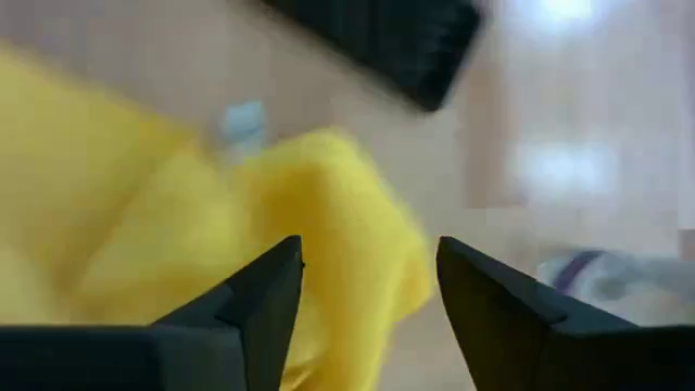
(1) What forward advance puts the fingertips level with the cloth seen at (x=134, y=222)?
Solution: Around 0.050 m.
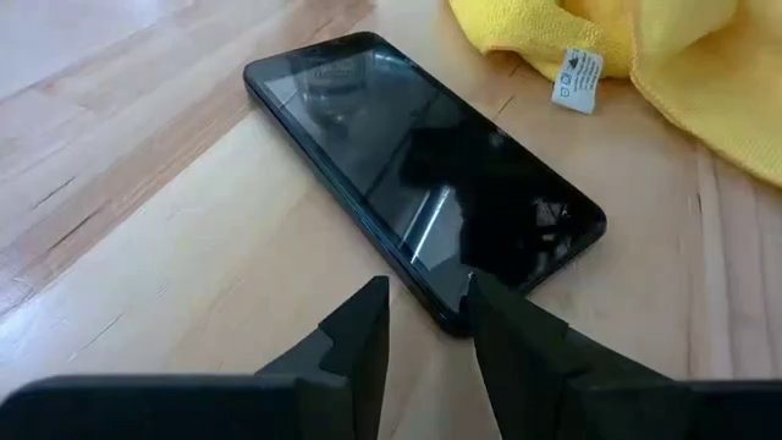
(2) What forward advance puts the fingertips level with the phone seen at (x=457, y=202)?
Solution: Around 0.029 m.
